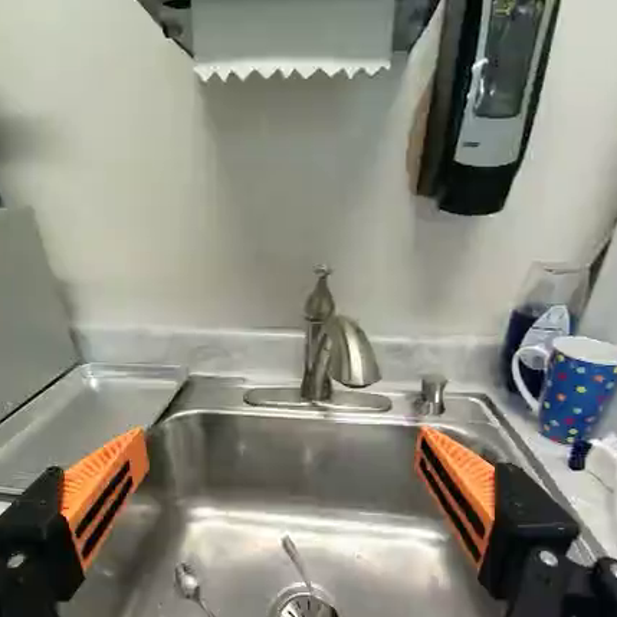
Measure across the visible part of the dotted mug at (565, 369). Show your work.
True size: about 13.4 cm
Edge pixels: (537, 418), (586, 336)
Size in the image = sqrt((586 - 537)^2 + (418 - 336)^2) = 96 px
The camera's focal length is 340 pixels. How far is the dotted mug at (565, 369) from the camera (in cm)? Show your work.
Distance from the camera = focal length * true size / size in the image = 340 * 13.4 / 96 = 47.5 cm
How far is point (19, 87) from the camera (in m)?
0.527
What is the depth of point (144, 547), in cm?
50.9
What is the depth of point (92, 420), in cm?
55.8
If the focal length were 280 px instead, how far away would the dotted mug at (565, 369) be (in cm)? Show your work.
Distance from the camera = focal length * true size / size in the image = 280 * 13.4 / 96 = 39.1 cm
